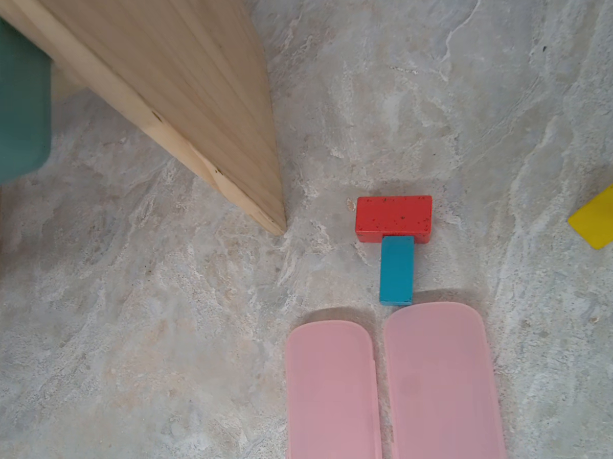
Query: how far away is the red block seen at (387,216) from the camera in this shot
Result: Looks like 27.5 centimeters.
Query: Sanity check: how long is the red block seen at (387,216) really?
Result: I make the red block seen at (387,216) about 5.9 centimeters.
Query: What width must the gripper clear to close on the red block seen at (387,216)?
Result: roughly 3.0 centimeters
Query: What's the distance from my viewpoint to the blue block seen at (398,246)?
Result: About 27.5 centimeters from the camera.
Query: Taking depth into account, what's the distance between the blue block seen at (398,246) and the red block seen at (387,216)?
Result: Around 2.4 centimeters.
